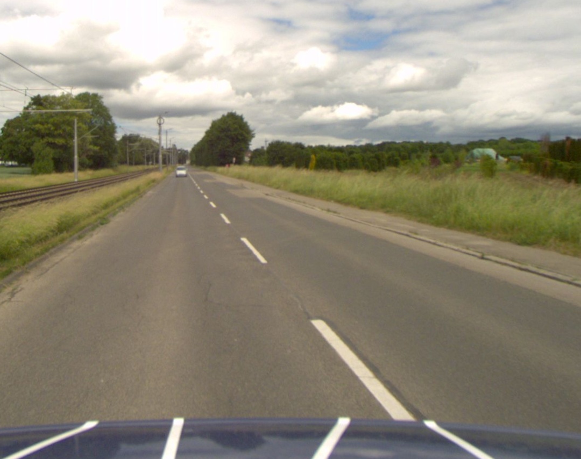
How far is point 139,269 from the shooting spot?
808cm

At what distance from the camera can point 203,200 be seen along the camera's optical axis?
2369 cm

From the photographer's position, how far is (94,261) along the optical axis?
28.6ft

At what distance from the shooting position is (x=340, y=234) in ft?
42.9

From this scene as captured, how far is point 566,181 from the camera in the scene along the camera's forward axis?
3133cm

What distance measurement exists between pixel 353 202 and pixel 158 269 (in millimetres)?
12791

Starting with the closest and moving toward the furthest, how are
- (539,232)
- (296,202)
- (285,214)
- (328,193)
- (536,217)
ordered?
1. (539,232)
2. (536,217)
3. (285,214)
4. (296,202)
5. (328,193)

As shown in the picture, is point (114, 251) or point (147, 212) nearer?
point (114, 251)

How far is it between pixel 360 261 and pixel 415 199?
9.51 m

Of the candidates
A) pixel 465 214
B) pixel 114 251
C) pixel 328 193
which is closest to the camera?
pixel 114 251

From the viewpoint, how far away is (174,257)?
361 inches

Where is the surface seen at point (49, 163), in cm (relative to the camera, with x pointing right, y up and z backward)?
(-3779, 1000, -7005)

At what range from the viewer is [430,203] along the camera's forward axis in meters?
16.4

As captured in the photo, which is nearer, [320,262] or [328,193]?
[320,262]

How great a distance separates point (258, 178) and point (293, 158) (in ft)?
87.2

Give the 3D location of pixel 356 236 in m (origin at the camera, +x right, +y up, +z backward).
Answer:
(1.45, -0.13, -12.58)

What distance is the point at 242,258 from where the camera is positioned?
9008 millimetres

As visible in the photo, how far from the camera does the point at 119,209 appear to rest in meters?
18.4

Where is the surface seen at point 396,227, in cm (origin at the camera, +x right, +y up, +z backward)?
(268, 12, -1443)

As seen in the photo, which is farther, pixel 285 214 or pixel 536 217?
pixel 285 214

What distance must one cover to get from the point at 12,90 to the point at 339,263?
3229 centimetres

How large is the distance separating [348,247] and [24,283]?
646 centimetres

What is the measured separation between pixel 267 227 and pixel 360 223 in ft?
9.20
